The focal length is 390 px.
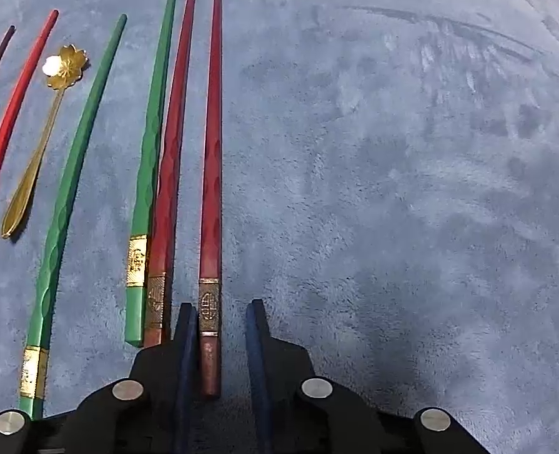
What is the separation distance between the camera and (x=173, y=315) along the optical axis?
0.128 meters

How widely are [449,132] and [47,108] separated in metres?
0.203

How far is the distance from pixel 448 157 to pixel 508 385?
9.5 centimetres

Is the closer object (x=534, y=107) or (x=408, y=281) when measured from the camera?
(x=408, y=281)

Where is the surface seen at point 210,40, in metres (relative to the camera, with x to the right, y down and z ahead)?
(-0.035, -0.102, 0.191)

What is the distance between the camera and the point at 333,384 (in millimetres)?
81

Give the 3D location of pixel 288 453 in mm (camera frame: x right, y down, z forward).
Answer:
(3, 44, 66)

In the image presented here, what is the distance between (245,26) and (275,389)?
0.189 meters

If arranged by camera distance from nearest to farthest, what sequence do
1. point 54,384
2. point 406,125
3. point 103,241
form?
point 54,384, point 103,241, point 406,125

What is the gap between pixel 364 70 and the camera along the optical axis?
178 mm

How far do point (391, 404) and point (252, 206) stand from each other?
87 millimetres

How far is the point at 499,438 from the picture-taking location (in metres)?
0.104

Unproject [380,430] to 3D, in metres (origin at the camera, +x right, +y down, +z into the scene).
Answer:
(0.021, 0.040, 0.068)

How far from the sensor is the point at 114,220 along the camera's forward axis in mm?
144

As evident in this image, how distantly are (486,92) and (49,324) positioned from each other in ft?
0.744

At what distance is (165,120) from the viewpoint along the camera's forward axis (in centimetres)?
16.6

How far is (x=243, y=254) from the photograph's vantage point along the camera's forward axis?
0.450 feet

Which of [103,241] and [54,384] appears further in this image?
[103,241]

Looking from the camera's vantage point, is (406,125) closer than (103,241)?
No

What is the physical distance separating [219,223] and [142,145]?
0.176 feet

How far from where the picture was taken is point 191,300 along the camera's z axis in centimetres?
13.0

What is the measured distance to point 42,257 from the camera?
0.137 metres

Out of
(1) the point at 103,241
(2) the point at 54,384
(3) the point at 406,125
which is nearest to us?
(2) the point at 54,384
